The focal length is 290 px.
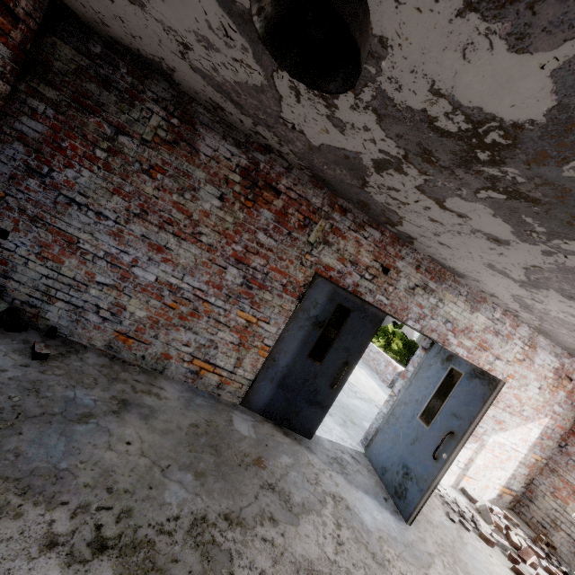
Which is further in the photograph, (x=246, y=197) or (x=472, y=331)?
(x=472, y=331)

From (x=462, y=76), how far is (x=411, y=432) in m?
4.35

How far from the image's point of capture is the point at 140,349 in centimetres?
370

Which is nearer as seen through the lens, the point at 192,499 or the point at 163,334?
the point at 192,499

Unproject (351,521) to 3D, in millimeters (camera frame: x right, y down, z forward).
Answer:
(709, 2584, 3174)

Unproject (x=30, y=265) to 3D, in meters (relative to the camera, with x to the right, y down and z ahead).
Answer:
(-2.92, -0.25, 3.27)

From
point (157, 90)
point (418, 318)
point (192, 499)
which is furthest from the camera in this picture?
point (418, 318)

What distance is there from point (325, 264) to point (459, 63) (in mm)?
2847

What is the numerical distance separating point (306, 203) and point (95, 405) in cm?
322

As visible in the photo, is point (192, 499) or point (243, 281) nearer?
point (192, 499)

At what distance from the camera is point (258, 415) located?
4.14m

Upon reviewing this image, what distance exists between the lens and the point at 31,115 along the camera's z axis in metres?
2.99

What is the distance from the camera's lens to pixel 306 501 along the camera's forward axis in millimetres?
3094

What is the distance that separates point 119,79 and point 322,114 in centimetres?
246

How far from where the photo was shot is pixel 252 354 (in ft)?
13.2

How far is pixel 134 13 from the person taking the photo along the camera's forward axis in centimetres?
220

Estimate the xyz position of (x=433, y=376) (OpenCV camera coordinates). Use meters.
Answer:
(2.19, 1.34, 4.30)

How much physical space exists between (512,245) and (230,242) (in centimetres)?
291

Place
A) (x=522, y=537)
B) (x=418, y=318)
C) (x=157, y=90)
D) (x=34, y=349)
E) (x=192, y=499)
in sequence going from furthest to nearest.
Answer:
1. (x=522, y=537)
2. (x=418, y=318)
3. (x=157, y=90)
4. (x=34, y=349)
5. (x=192, y=499)

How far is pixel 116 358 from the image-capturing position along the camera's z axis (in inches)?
143

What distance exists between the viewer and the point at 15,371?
2676 millimetres

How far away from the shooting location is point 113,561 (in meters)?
1.78

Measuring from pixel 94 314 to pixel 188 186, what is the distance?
75.8 inches
